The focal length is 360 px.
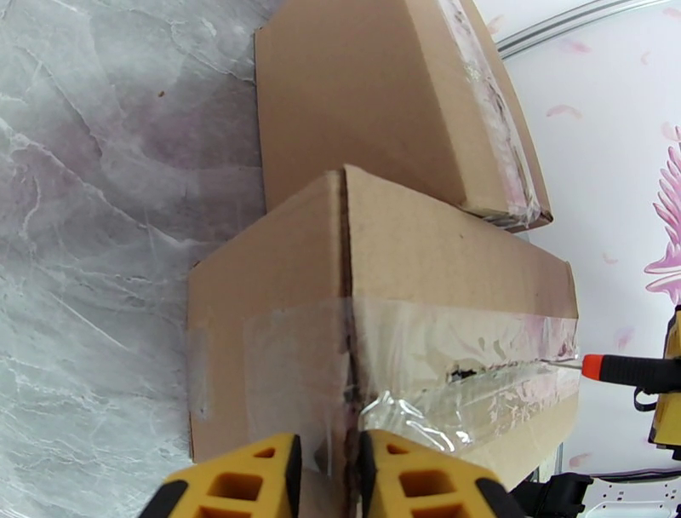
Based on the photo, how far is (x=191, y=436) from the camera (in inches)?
7.81

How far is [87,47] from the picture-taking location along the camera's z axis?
18.2 cm

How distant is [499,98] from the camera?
0.187 metres

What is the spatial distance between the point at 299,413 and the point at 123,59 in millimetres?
274

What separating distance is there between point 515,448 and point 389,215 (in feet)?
0.412

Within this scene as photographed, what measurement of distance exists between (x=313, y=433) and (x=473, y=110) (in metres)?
0.158

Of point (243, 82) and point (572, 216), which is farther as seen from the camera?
point (572, 216)

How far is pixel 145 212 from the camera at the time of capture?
20.9cm

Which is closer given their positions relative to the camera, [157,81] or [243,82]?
[157,81]

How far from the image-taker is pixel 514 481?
0.440ft

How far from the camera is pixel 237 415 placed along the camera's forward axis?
0.448 feet

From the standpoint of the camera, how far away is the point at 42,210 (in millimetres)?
163

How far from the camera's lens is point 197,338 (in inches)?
7.53

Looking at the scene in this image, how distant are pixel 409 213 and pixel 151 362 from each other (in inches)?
7.06

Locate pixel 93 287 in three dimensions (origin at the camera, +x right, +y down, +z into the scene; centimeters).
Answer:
(-14.6, 1.2, 18.1)

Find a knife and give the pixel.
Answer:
(630, 368)

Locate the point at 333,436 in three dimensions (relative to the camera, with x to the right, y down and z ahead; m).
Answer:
(0.000, 0.044, 0.087)

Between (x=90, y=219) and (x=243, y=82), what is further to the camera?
(x=243, y=82)
